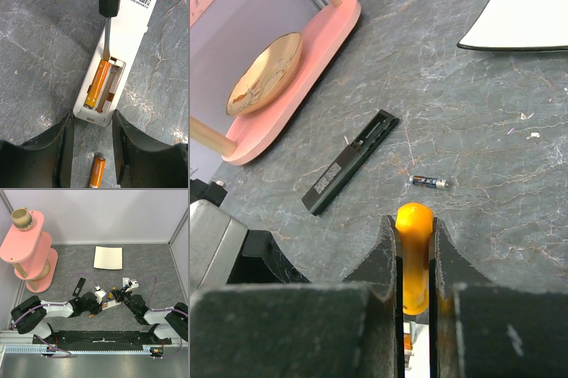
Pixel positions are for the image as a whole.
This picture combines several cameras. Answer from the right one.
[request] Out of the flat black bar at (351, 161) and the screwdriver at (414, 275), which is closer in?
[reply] The screwdriver is nearer.
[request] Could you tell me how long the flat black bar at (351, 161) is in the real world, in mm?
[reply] Around 148 mm long.
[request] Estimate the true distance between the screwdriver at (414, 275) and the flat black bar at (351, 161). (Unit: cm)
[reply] Best guess: 24.8 cm.
